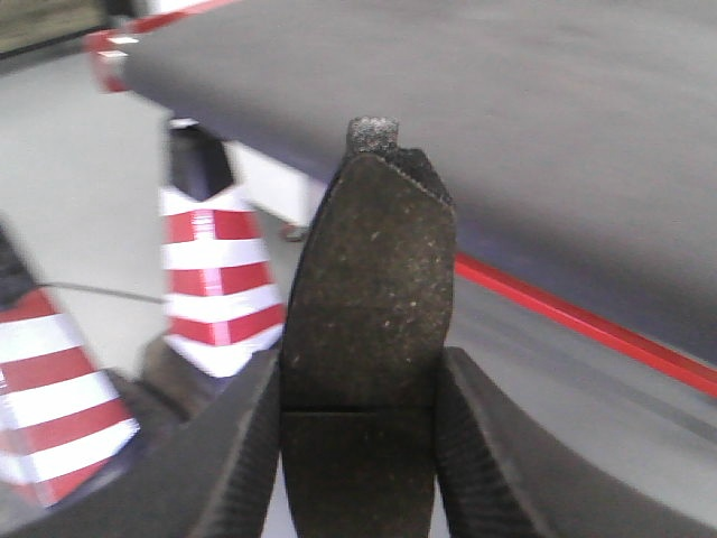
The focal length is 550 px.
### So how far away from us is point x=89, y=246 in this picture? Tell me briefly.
Close to 174.7 cm.

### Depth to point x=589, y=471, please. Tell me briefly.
Roughly 7.4 cm from the viewpoint.

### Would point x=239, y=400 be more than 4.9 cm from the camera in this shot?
yes

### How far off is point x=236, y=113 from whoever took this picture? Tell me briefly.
It's about 71.3 cm away.

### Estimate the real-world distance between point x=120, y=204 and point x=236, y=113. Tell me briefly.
About 138.0 cm, straight-line.

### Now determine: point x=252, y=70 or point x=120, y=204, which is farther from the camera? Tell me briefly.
That would be point x=120, y=204.

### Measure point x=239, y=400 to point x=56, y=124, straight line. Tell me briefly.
They're about 260.3 cm apart.

